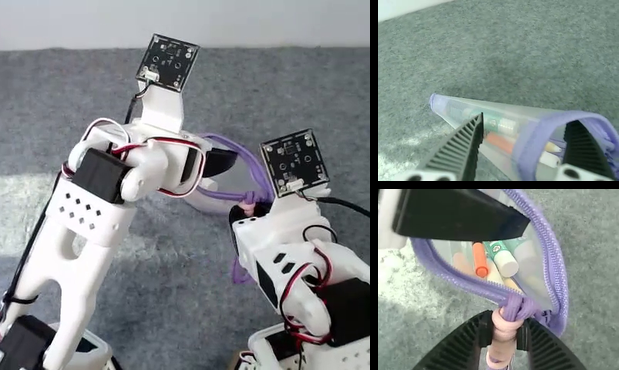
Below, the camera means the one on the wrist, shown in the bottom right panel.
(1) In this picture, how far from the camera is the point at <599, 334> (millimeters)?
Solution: Looks like 281 millimeters.
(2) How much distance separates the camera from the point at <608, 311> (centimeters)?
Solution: The camera is 29.1 centimeters from the point at <608, 311>.
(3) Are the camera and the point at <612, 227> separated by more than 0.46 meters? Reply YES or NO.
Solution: NO
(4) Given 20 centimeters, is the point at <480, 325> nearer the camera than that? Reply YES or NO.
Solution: YES
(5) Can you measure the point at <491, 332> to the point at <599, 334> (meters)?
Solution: Approximately 0.208 meters.
